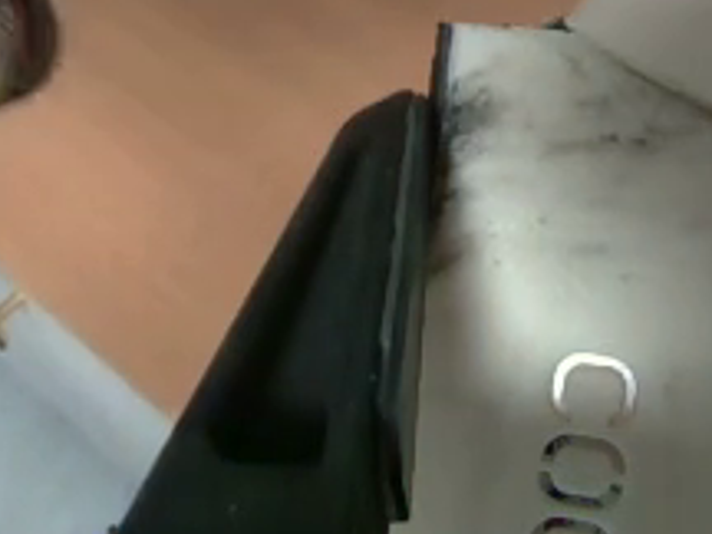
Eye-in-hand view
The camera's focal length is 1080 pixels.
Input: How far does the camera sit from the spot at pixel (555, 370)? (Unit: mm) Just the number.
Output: 119
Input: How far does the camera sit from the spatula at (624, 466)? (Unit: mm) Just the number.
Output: 119
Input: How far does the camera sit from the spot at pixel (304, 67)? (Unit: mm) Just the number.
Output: 621
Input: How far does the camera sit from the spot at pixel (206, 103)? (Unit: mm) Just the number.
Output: 612
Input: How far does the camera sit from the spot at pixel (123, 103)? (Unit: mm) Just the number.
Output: 618
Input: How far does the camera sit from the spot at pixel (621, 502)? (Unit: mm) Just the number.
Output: 119
